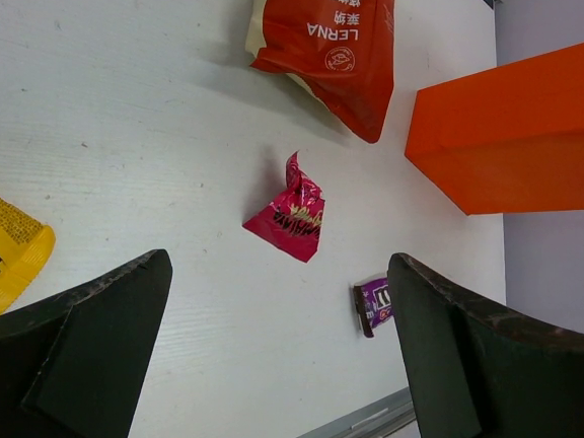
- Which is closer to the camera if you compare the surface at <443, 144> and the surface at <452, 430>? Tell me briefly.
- The surface at <452, 430> is nearer.
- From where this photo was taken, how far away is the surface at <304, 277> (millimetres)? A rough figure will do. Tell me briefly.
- The surface at <304, 277> sits about 414 millimeters away.
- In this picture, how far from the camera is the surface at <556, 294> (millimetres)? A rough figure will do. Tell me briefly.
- Depth: 760 millimeters.
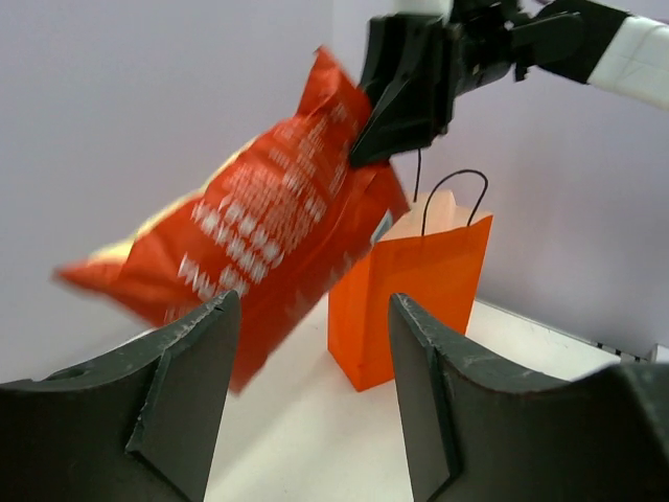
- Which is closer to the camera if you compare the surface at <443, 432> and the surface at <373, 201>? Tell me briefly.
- The surface at <443, 432> is nearer.
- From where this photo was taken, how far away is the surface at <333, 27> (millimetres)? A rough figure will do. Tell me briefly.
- The surface at <333, 27> sits about 900 millimeters away.
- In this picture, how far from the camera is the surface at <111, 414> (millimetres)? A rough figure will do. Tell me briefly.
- Depth: 64 millimeters.
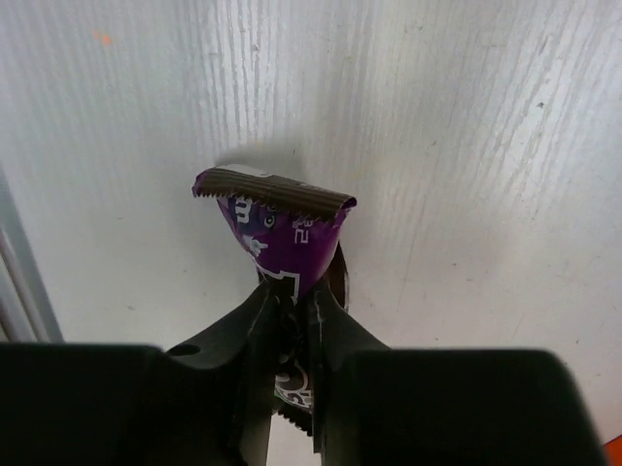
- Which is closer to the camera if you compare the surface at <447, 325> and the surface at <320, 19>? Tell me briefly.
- The surface at <320, 19> is nearer.
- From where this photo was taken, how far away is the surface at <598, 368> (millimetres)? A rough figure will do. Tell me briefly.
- The surface at <598, 368> sits about 173 millimeters away.
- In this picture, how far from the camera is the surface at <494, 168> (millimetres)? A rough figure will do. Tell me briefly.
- Depth: 132 millimeters.
